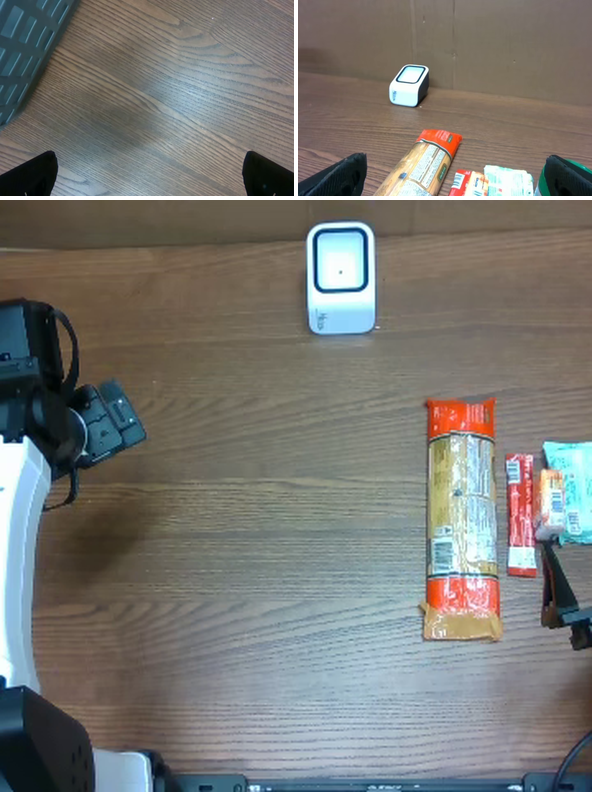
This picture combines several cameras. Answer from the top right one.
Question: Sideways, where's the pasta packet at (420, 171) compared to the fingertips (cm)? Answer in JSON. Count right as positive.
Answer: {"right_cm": -5.5}

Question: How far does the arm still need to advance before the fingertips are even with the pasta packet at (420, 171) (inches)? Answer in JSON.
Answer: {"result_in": 5.3}

